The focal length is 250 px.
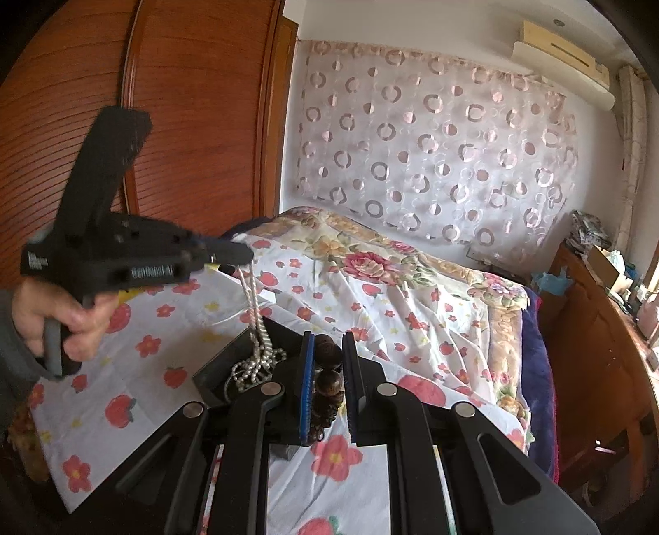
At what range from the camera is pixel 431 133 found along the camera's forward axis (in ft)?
4.933

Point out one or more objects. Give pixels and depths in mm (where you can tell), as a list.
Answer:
- wooden wardrobe (177, 103): 624 mm
- dark box (218, 371): 262 mm
- pearl necklace (258, 325)
- dark wooden bead bracelet (328, 383)

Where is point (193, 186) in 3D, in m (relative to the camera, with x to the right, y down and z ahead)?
(-0.545, -0.370, 0.876)

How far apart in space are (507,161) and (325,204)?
155.4cm

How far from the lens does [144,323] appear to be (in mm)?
333

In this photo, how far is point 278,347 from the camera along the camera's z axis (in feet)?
1.058

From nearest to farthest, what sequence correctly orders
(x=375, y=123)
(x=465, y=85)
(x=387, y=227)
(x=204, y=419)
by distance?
(x=204, y=419) → (x=465, y=85) → (x=375, y=123) → (x=387, y=227)

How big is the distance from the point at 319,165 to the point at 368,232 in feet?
3.329

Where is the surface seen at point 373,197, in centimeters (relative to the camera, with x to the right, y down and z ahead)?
(36.4, -64.3, 194.5)

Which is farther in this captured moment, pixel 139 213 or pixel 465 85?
pixel 465 85

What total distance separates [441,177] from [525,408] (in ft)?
5.267

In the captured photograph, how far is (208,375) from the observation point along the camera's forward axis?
0.245 metres

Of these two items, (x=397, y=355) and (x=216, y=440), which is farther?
(x=397, y=355)

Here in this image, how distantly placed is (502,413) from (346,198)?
6.521ft

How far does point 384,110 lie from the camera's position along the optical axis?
5.105 feet

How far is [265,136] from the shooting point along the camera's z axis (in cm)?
110.8

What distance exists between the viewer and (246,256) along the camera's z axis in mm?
198

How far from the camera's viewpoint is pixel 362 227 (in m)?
1.377
